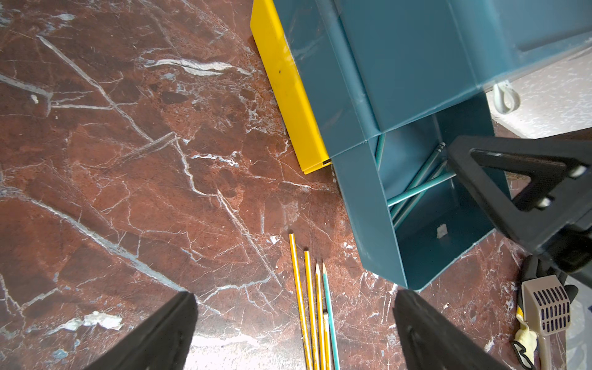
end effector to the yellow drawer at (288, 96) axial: 19.1 cm
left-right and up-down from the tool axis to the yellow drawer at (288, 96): 0.6 cm to the left / 6.5 cm up
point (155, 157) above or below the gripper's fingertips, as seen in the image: above
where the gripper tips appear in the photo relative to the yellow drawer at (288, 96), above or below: below
